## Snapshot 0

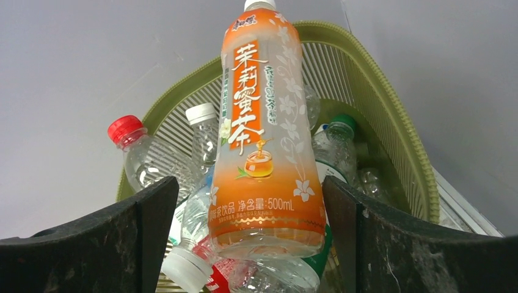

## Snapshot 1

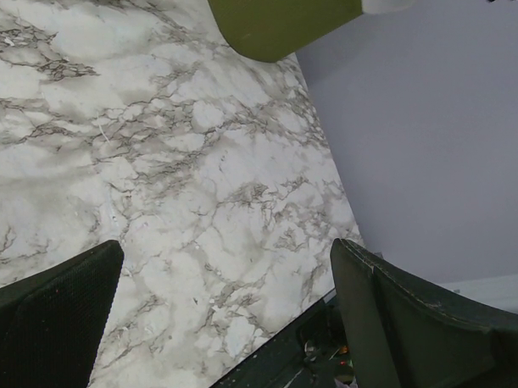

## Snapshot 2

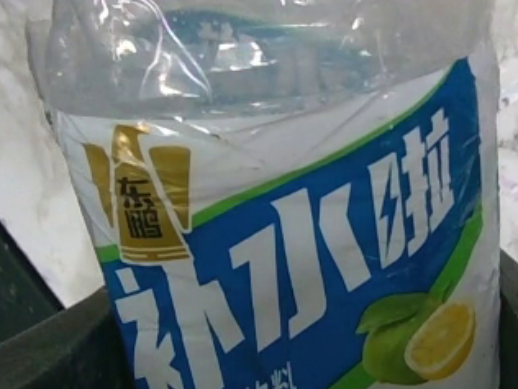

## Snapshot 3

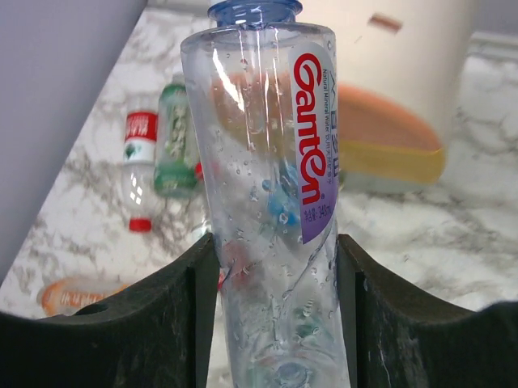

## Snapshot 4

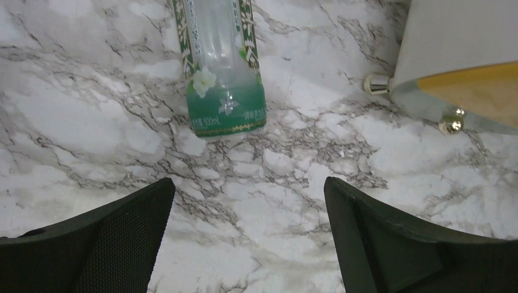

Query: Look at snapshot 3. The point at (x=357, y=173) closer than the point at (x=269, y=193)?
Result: No.
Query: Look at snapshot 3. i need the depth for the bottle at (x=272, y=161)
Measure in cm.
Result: Looks like 12.1 cm.
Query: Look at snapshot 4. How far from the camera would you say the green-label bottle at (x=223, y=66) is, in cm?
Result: Approximately 19.2 cm.
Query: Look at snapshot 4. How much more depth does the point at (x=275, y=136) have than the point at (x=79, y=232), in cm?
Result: The gap is 20.6 cm.
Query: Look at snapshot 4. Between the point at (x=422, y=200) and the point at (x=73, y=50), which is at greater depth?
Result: That would be the point at (x=422, y=200).
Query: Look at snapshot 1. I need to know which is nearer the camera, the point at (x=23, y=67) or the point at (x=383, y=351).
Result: That's the point at (x=383, y=351).
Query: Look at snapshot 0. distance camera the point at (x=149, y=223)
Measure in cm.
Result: The depth is 11.2 cm.
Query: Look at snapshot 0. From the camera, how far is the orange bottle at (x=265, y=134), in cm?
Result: Looks like 13.4 cm.
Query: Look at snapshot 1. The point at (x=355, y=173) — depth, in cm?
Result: Roughly 87.9 cm from the viewpoint.
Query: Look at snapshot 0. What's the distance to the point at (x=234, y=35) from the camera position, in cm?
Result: I'd say 17.3 cm.
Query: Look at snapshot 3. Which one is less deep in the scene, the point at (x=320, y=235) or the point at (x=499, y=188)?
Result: It looks like the point at (x=320, y=235) is nearer.
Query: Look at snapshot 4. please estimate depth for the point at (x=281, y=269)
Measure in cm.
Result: It's about 30.6 cm away.
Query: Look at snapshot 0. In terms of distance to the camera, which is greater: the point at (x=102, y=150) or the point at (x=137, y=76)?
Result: The point at (x=102, y=150) sits farther back.
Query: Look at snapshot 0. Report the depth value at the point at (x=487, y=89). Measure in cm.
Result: Somewhere near 22.8 cm.
